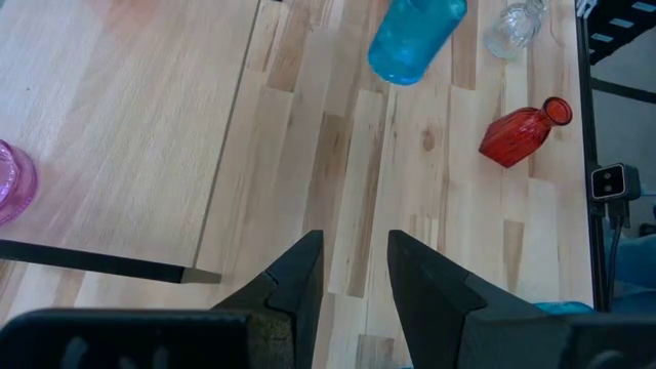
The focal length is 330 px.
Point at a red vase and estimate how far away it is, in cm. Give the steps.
Pixel: (518, 132)
Endpoints: (486, 155), (565, 102)
Apparent span = sqrt((565 - 486)^2 + (155 - 102)^2) = 95 px
Real span: about 11.5 cm
Depth = focal length * real span / apparent span = 330 * 11.5 / 95 = 39.9 cm
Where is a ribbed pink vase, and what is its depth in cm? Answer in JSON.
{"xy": [18, 180], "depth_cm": 22.4}
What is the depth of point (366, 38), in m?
0.498
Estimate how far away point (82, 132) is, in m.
0.254
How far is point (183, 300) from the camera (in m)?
0.368
